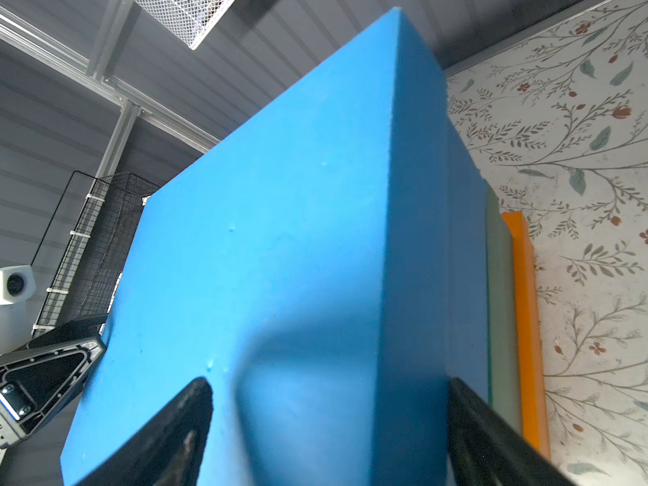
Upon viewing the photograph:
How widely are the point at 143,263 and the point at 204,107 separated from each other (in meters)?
0.66

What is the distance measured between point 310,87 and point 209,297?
4.17 inches

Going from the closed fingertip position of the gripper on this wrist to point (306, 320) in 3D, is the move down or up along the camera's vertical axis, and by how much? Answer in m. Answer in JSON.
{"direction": "up", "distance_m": 0.026}

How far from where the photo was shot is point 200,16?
39.6 cm

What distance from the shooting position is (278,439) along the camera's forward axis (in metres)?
0.08

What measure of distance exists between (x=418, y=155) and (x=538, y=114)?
434 millimetres

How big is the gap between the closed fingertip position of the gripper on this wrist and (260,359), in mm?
27

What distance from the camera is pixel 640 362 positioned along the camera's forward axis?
10.57 inches

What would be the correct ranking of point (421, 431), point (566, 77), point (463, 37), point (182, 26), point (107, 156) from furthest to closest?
point (107, 156), point (463, 37), point (182, 26), point (566, 77), point (421, 431)

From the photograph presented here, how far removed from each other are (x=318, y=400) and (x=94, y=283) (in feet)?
2.65

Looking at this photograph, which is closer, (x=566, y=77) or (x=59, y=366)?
(x=59, y=366)

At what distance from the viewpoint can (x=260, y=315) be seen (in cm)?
10.5

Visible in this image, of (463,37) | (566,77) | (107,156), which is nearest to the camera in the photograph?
(566,77)

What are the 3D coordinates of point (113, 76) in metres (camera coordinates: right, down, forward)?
(-0.542, -0.401, 0.703)

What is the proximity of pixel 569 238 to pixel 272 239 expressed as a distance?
39.0cm

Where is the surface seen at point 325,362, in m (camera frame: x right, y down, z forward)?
(0.001, 0.032, 0.079)

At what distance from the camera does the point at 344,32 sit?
20.14 inches

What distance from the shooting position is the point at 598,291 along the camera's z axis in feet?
0.99

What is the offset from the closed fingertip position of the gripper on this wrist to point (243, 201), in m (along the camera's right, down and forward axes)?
(-0.043, -0.069, 0.044)

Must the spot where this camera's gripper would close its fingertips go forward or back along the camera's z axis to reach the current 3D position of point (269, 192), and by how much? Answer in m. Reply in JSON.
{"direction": "forward", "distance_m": 0.027}

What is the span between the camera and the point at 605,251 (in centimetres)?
30.5

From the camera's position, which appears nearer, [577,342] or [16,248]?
[577,342]

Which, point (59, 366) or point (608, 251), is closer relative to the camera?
point (59, 366)

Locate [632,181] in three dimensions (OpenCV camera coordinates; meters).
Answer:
(0.354, -0.066, 0.305)

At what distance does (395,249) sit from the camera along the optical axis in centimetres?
7.8

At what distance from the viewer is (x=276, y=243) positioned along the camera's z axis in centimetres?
10.9

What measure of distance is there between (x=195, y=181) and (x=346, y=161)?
0.15 meters
